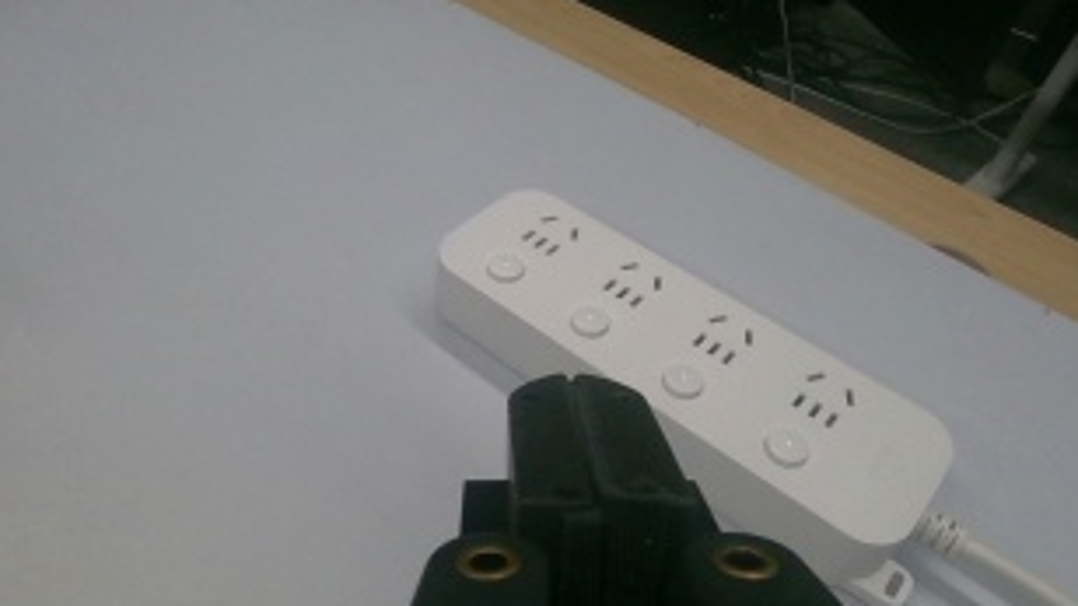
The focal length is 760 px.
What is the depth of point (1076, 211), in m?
1.55
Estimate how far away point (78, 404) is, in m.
0.29
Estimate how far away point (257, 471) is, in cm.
27.4
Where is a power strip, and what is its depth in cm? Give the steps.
Position in the image: (817, 457)
Endpoints: (445, 241), (915, 518)
Size in the image = √((915 − 445)² + (518 − 241)²) = 546 px
Actual size ≈ 19.6 cm
Distance from the camera = focal length × actual size / size in the image = 760 × 19.6 / 546 = 27.3 cm
